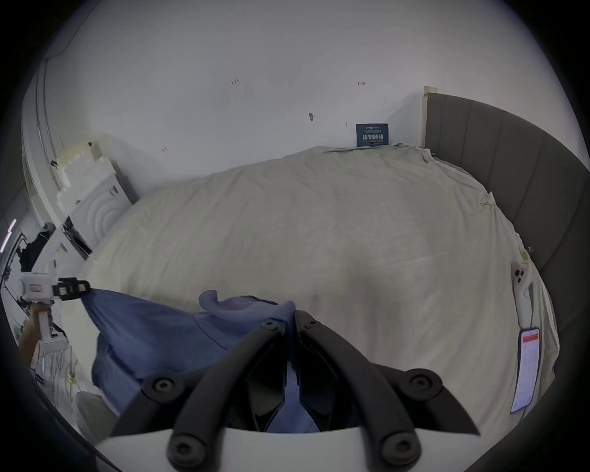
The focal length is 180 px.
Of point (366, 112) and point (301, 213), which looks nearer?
point (301, 213)

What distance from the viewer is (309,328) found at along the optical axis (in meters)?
0.080

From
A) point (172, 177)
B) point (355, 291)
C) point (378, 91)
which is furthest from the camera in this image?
point (172, 177)

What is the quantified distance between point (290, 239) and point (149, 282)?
0.413 metres

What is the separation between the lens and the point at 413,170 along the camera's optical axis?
1.585ft

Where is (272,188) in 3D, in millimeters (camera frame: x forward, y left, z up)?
(578, 76, 161)

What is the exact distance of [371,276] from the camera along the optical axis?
0.280m

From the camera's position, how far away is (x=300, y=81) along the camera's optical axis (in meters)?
0.628

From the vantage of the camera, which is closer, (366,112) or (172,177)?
(366,112)

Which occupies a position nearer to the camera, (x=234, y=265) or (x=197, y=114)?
(x=234, y=265)

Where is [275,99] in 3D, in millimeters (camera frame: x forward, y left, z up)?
(700, 96, 671)

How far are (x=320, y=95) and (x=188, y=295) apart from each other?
945 mm

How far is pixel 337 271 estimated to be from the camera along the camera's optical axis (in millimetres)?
303

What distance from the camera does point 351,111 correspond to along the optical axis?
0.707 metres

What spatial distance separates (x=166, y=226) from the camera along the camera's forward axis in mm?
565

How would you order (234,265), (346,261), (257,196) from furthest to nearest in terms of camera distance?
(257,196) > (234,265) > (346,261)

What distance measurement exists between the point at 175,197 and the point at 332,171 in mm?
798

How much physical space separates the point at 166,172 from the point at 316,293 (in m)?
1.337

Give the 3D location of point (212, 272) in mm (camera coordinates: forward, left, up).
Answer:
(361, 184, -81)

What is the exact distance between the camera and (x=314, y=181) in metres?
0.552

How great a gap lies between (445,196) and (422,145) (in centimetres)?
55.8

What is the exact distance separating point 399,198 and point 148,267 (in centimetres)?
74.5

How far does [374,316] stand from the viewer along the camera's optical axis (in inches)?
9.18
